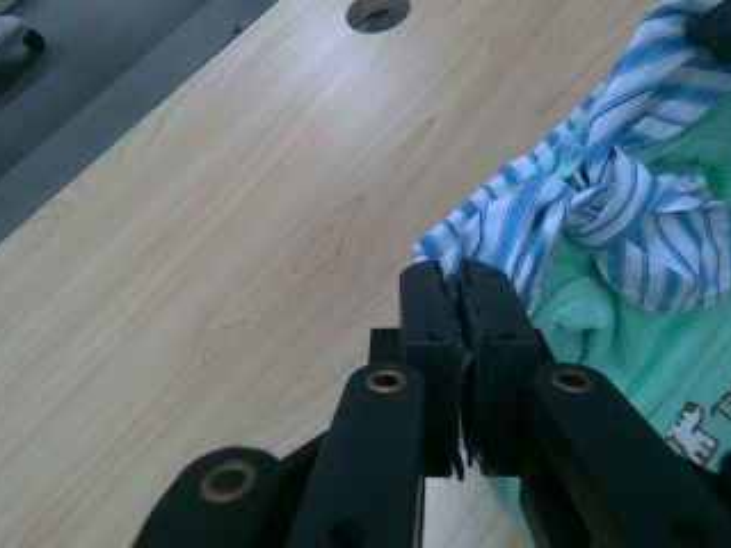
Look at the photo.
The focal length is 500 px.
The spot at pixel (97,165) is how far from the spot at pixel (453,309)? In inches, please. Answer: Looks like 14 in.
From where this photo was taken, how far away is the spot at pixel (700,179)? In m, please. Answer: 0.11 m from the camera.
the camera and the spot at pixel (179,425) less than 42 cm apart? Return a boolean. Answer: true
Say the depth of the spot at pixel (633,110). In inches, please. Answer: Around 4 in.
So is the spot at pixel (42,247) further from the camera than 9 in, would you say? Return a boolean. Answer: true
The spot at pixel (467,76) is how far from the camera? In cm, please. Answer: The camera is 32 cm from the spot at pixel (467,76).
